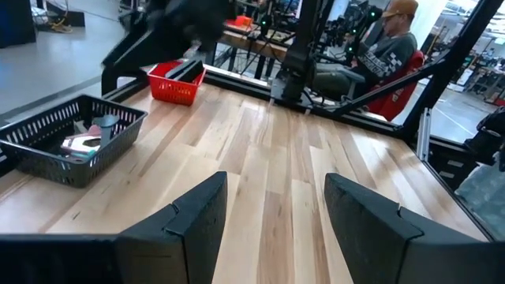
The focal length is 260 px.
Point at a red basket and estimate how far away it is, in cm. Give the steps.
Position in the image: (170, 91)
Opposite edges: (148, 75), (197, 87)
Span in the image = √((197 - 148)² + (87 - 75)²) = 50 px
Actual span ≈ 10.6 cm
Distance = focal length × actual span / span in the image = 260 × 10.6 / 50 = 55.1 cm
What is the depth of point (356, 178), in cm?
51.1
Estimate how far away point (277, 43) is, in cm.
168.1
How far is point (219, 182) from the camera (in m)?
0.093
